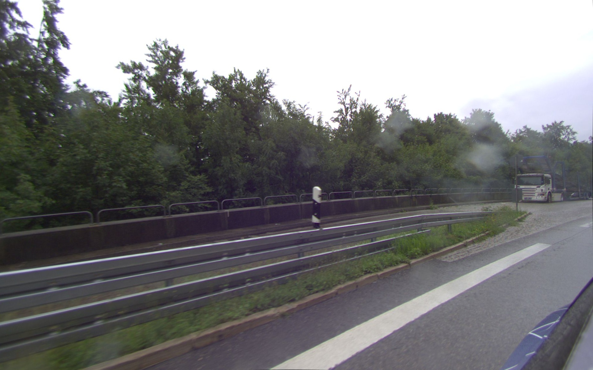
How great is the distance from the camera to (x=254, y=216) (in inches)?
491

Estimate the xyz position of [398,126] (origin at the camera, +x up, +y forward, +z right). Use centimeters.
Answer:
(699, 4029, 1389)

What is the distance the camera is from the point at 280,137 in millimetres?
19616

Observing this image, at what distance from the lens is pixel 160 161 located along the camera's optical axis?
16.1 m

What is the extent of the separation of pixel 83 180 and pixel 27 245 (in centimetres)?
539

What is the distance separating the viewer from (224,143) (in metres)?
18.4

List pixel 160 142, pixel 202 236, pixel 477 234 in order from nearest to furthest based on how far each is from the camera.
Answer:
pixel 477 234, pixel 202 236, pixel 160 142

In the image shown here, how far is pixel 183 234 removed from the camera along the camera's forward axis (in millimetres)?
10541

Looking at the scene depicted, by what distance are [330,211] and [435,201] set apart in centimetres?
1101

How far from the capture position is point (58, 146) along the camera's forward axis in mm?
14306

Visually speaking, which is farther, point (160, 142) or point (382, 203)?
point (382, 203)

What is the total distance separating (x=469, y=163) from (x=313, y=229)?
111 ft

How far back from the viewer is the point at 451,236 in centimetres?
779

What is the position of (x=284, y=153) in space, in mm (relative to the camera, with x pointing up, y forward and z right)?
(1541, 17704, -470)

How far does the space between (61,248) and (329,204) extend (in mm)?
10722

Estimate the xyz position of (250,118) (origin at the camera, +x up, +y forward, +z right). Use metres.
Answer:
(4.86, 24.56, -3.39)

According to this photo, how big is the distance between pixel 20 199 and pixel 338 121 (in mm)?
34347

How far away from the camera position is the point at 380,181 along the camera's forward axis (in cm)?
2302

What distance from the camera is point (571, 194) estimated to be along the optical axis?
33327mm

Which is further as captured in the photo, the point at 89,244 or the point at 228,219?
the point at 228,219

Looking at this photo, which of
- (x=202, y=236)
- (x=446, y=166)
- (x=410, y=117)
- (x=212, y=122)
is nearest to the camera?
(x=202, y=236)

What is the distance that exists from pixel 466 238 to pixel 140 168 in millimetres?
13152

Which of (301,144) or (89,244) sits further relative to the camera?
(301,144)
